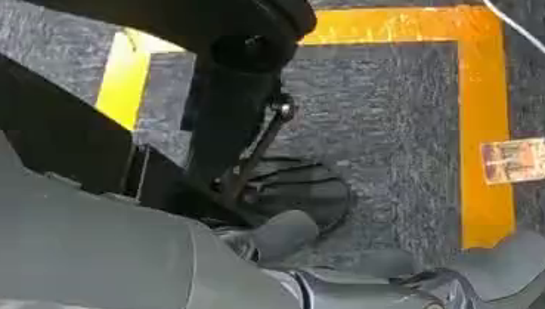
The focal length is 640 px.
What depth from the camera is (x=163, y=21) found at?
40.8cm

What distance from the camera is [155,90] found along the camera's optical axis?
3.062 ft

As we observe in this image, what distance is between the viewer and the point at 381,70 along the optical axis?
35.14 inches

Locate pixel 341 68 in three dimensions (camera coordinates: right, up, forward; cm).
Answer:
(10.0, 12.2, 90.4)

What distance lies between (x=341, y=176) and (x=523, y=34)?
13.58 inches

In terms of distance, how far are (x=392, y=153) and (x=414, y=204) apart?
0.077m

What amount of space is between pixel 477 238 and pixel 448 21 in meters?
0.335

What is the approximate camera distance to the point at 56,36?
100.0cm

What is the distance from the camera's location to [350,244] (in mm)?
792

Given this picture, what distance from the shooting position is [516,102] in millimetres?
837

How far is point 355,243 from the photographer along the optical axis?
792 millimetres

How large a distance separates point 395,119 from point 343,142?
78 mm

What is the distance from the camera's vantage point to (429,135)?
2.753 ft

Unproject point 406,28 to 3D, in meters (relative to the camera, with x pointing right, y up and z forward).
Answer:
(0.199, 0.185, 0.919)

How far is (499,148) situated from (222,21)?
0.527m

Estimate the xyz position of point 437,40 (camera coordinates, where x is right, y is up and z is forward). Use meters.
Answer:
(0.241, 0.165, 0.900)

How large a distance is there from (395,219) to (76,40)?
0.540 m

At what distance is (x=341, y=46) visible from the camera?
3.020 ft
